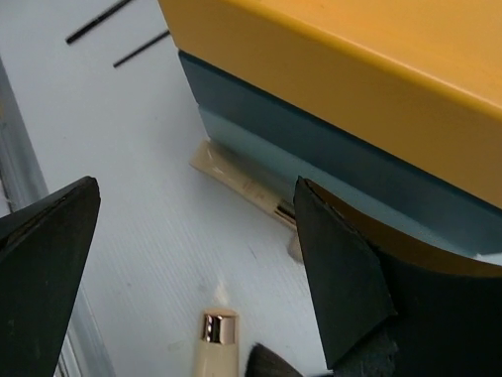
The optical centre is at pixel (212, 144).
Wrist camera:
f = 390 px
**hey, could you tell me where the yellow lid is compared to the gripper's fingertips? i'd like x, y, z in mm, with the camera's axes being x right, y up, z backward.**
(74, 69, -7)

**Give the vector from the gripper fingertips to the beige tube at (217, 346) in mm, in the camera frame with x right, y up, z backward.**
(10, -145, -159)

